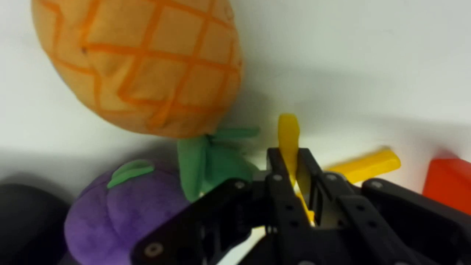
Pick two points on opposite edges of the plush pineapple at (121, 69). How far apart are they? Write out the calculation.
Actual span ≈ 7.9 cm
Opposite edges: (55, 69), (242, 69)
Span in pixels = 242 - 55 = 187 px
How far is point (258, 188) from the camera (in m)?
0.128
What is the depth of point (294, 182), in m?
0.169
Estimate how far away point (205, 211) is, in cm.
10.3
